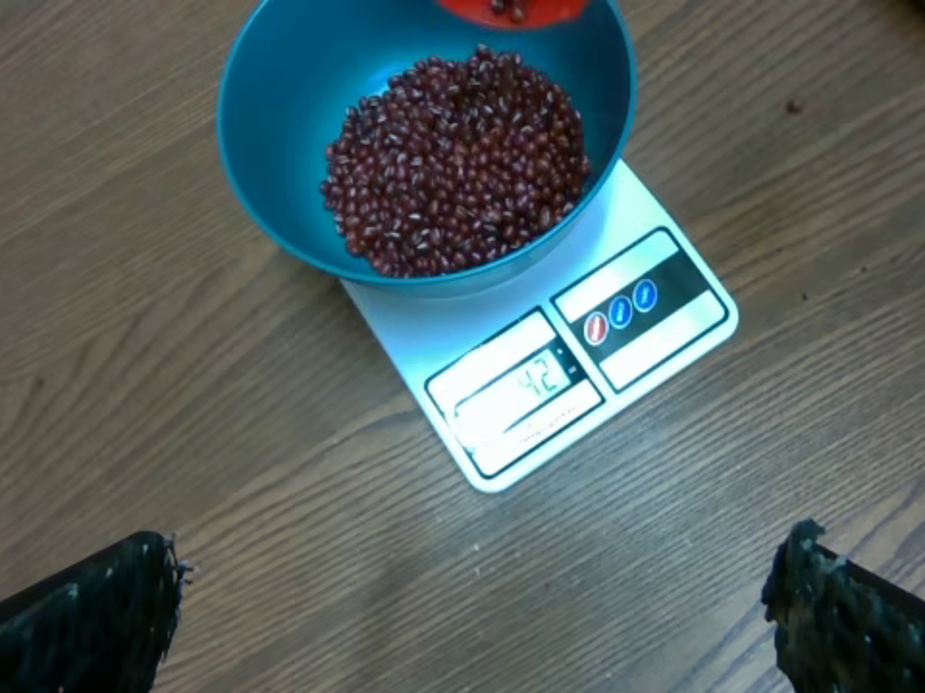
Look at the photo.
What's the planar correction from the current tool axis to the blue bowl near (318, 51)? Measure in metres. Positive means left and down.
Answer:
[0.08, -0.07]
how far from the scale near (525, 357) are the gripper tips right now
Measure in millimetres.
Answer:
207
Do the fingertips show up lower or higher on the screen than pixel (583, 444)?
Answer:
lower
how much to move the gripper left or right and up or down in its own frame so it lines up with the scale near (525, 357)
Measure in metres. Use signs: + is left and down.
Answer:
[-0.02, 0.06]
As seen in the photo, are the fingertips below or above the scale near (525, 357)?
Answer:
below
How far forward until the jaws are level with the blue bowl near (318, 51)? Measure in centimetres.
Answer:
25
